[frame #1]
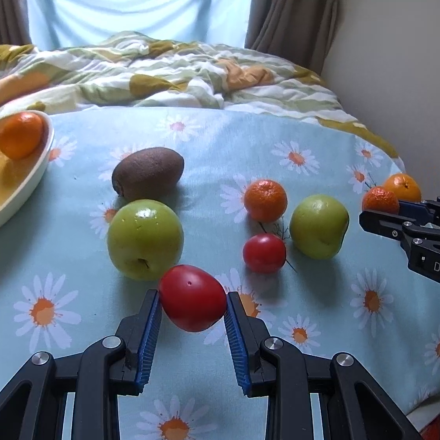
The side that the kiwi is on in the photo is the left.
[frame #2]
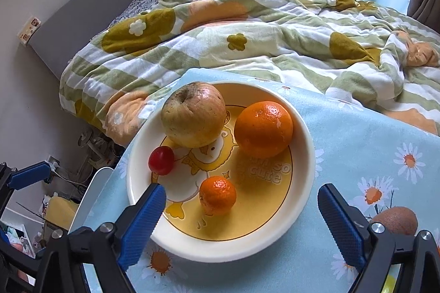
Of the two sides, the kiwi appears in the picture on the right.
